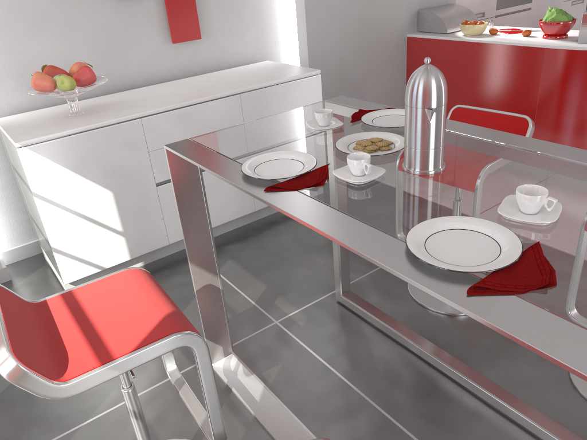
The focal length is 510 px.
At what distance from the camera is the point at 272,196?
1283mm

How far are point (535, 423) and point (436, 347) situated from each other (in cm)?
49

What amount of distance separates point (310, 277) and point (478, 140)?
140cm

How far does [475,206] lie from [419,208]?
0.40ft

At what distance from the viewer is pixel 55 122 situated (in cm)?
260

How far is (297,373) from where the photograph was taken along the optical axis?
210cm

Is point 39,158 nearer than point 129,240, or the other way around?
point 39,158

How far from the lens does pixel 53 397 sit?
1.11 meters

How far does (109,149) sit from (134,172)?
187 millimetres

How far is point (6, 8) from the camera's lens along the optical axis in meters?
2.70

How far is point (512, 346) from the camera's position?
2.14 metres

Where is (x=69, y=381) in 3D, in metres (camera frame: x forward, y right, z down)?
(1.12, -0.49, 0.36)

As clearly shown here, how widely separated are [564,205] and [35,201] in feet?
7.52

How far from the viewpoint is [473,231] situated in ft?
3.41

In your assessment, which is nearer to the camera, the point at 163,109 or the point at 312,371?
the point at 312,371

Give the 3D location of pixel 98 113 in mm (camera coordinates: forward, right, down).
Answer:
(2698, -1036, -567)

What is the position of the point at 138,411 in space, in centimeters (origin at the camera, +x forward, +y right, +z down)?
(148, -45, 56)

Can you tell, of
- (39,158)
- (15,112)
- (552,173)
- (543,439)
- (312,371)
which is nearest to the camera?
(552,173)

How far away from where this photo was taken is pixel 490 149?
144cm

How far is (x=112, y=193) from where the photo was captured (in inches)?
105

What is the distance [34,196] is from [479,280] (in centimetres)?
222

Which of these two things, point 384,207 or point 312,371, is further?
point 312,371

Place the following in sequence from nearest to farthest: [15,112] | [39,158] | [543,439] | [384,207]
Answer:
[384,207] → [543,439] → [39,158] → [15,112]
